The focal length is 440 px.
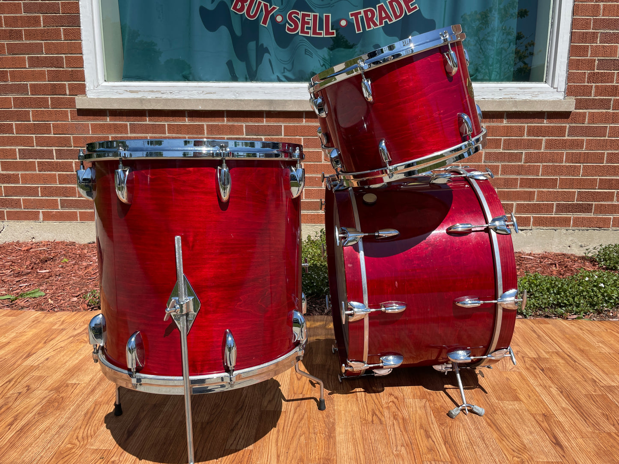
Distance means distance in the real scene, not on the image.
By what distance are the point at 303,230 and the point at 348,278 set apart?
6.73ft

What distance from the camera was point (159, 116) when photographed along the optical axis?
3.67m

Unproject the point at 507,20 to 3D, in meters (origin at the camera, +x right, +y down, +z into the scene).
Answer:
(1.67, -1.78, 3.73)

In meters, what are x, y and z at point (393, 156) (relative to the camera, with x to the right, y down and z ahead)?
(0.32, -0.29, 1.69)

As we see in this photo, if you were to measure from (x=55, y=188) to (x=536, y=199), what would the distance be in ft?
13.5

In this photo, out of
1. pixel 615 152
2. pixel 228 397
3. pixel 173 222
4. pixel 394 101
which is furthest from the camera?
pixel 615 152

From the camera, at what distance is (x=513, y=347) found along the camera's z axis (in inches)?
95.7

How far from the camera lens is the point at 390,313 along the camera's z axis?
1.80 m

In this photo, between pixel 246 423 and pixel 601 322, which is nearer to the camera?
pixel 246 423

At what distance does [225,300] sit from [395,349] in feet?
2.72

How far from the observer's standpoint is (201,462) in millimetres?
1580

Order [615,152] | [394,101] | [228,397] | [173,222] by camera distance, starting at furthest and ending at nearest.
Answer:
1. [615,152]
2. [228,397]
3. [394,101]
4. [173,222]

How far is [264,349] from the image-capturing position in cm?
152

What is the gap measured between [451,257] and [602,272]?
7.12 feet

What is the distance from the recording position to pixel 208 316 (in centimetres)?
141

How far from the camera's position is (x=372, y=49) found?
12.7ft

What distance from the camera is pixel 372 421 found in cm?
181

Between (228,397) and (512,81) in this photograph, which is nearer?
(228,397)

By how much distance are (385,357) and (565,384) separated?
890mm

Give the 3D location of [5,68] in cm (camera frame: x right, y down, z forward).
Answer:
(-250, -135, 365)

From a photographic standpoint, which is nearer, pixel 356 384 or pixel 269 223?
pixel 269 223

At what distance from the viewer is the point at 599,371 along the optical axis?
7.07ft

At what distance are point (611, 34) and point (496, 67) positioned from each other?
0.84 m
